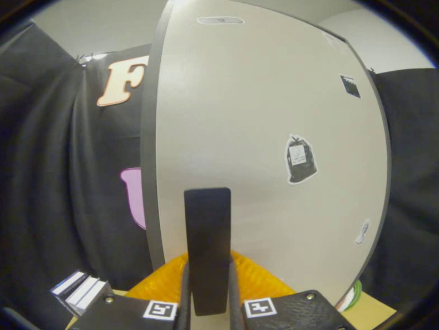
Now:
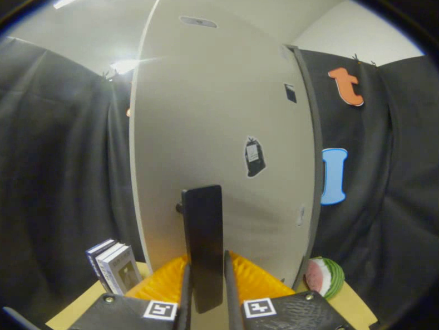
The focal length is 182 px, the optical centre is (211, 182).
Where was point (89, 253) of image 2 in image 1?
[56, 294]
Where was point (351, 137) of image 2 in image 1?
hidden
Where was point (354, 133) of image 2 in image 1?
hidden
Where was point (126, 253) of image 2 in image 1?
[103, 290]
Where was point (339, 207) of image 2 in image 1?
hidden
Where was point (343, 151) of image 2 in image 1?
hidden
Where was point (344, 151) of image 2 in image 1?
hidden
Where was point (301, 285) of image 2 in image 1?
hidden
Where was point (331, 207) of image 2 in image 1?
hidden
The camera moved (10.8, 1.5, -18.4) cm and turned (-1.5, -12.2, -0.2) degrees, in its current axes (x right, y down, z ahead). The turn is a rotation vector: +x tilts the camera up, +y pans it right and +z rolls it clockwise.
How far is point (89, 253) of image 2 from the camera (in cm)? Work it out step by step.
In image 1: (56, 294)
Lens distortion: too large to triangulate
Depth by eye: about 48.8 cm
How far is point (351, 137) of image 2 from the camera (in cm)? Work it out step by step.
In image 1: hidden, so can't triangulate
Depth by eye: about 63.4 cm
